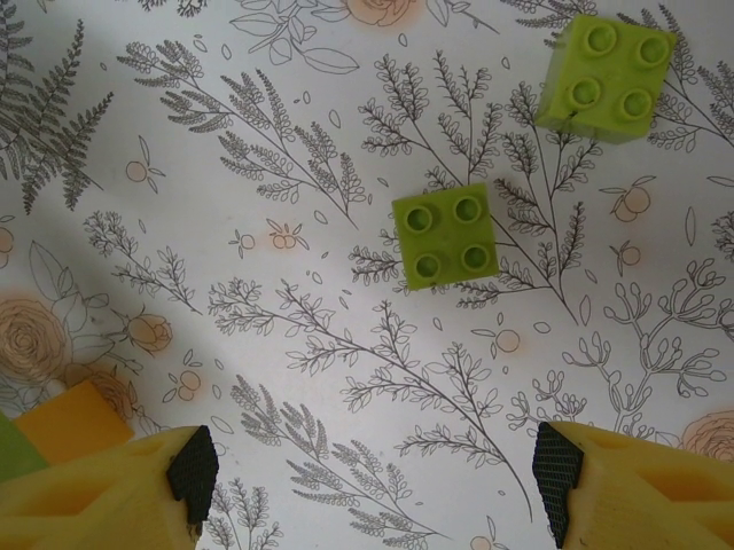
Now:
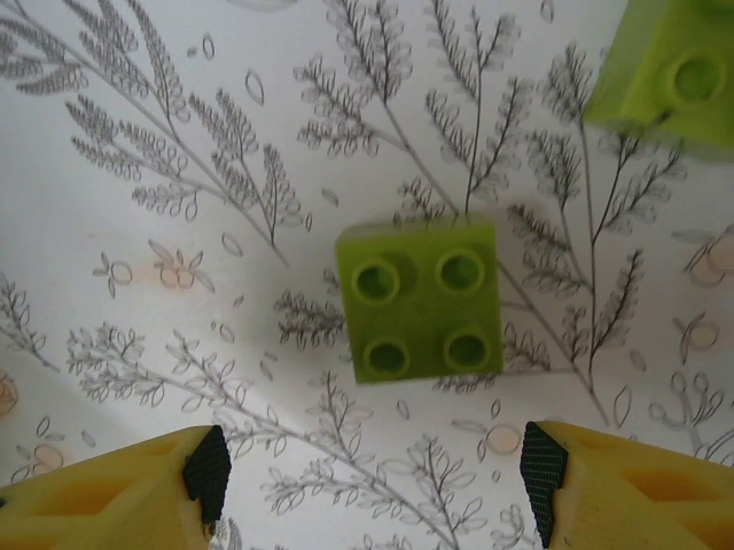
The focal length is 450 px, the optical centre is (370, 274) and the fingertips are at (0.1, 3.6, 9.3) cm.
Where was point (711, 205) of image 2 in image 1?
[620, 170]
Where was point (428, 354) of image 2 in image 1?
[452, 264]
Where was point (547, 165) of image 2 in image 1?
[516, 152]
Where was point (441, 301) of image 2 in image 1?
[457, 229]
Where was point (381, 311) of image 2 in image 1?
[422, 237]
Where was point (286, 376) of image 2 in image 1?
[357, 305]
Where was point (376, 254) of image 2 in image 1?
[417, 204]
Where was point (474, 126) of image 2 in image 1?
[469, 132]
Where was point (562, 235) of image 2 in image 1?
[531, 195]
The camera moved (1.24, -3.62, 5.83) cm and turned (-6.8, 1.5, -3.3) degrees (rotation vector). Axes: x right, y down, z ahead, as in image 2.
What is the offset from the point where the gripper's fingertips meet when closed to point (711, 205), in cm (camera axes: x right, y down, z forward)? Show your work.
In image 1: (620, 170)
Lens distortion: small
Corrected for the turn = (620, 170) rotated by (6.8, -1.5, 3.3) degrees = (620, 129)
Parallax in x = 620 - 711 = -91 px
Pixels from centre = 620 - 370 = 250 px
Depth = (focal length * move right - pixels from centre * move ahead) / parallax = (450 * 1.24 - 250 * 5.83) / (-91) = (558 - 1457.5) / (-91) = -899.5 / (-91) = 9.9 cm
Right of the camera = (x - centre x) * depth / focal length = (711 - 370) * 9.9 / 450 = 7.5 cm
Down from the camera = (y - centre y) * depth / focal length = (205 - 274) * 9.9 / 450 = -1.5 cm
Offset = (right, down, depth) - fingertips = (7.5, -1.5, 9.9) - (0.1, 3.6, 9.3) = (7.4, -5.1, 0.6) cm
Is that point where the fingertips would close? no
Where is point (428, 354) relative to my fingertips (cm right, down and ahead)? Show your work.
In image 1: (452, 264)
Lens distortion: small
Corrected for the turn = (452, 264) rotated by (6.8, -1.5, 3.3) degrees = (443, 215)
Parallax in y = 215 - 354 = -139 px
Pixels from centre = 215 - 274 = -59 px
Depth = (focal length * move down - pixels from centre * move ahead) / parallax = (450 * (-3.62) - (-59) * 5.83) / (-139) = (-1629 - (-343.97)) / (-139) = -1285.03 / (-139) = 9.2 cm
Right of the camera = (x - centre x) * depth / focal length = (428 - 370) * 9.2 / 450 = 1.2 cm
Down from the camera = (y - centre y) * depth / focal length = (354 - 274) * 9.2 / 450 = 1.6 cm
Offset = (right, down, depth) - fingertips = (1.2, 1.6, 9.2) - (0.1, 3.6, 9.3) = (1.1, -2.0, -0.1) cm
Is that point where the fingertips would close? maybe
